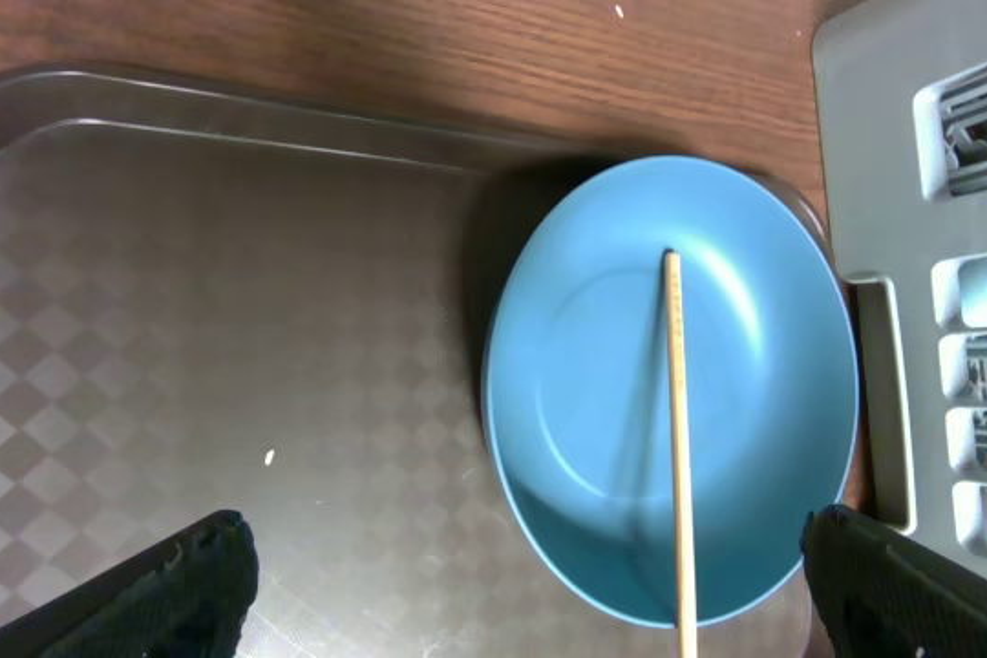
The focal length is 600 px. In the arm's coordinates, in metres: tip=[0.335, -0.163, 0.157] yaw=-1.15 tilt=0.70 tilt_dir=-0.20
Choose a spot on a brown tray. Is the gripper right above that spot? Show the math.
Brown tray: at (225, 256)
Spot straight below the gripper: (345, 444)
Error right in the picture: about -0.048 m
Error up in the picture: about 0.073 m
Picture right, in the arm's axes = (cos(yaw), sin(yaw)) = (cos(-1.15), sin(-1.15)) = (0.408, -0.913)
Picture up, in the arm's axes = (-sin(yaw), cos(yaw)) = (0.913, 0.408)
Move = error right * picture right + error up * picture up = -0.048 * (0.408, -0.913) + 0.073 * (0.913, 0.408) = (0.047, 0.074) m
Target = tip + move = (0.335, -0.163) + (0.047, 0.074) = (0.382, -0.089) m
Distance to move = sqrt(0.047^2 + 0.074^2) = 0.088 m
Lined up (within 0.02 m)? 0.088 >= 0.02, so no
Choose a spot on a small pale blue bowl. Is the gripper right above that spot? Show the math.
Small pale blue bowl: at (576, 364)
Spot straight below the gripper: (345, 444)
Error right in the picture: about 0.105 m
Error up in the picture: about 0.035 m
Picture right, in the arm's axes = (cos(yaw), sin(yaw)) = (cos(-1.15), sin(-1.15)) = (0.408, -0.913)
Picture up, in the arm's axes = (-sin(yaw), cos(yaw)) = (0.913, 0.408)
Move = error right * picture right + error up * picture up = 0.105 * (0.408, -0.913) + 0.035 * (0.913, 0.408) = (0.075, -0.082) m
Target = tip + move = (0.335, -0.163) + (0.075, -0.082) = (0.410, -0.245) m
Distance to move = sqrt(0.075^2 + (-0.082)^2) = 0.111 m
Lined up (within 0.02 m)? 0.111 >= 0.02, so no
